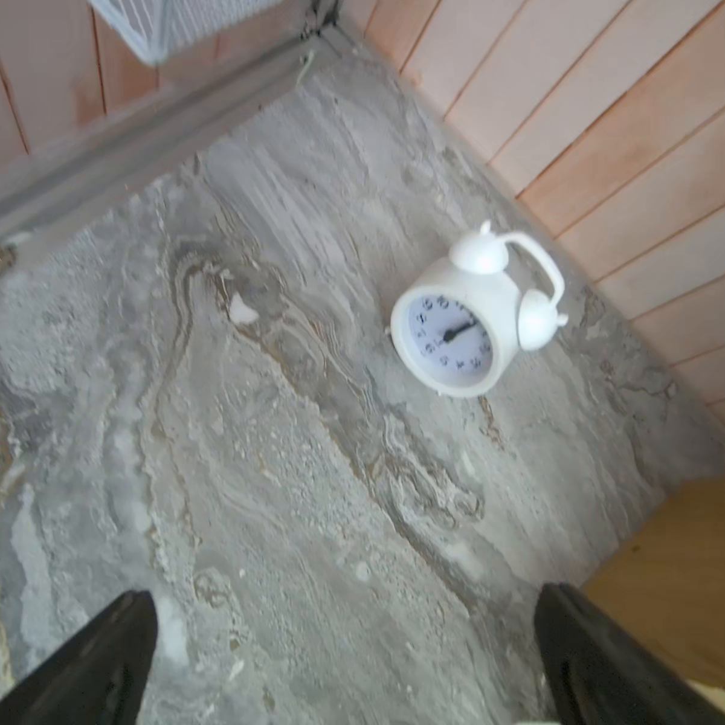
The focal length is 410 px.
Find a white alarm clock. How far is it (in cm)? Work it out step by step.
Location: (463, 323)
Endpoints: (435, 262), (515, 354)
Size in the image = √((515 - 435)² + (354 - 262)²) = 122 px
True size ≈ 7.5 cm
Depth = focal length × true size / size in the image = 410 × 7.5 / 122 = 25.2 cm
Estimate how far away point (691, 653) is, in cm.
22.2
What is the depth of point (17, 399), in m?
0.217
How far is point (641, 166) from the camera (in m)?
0.382
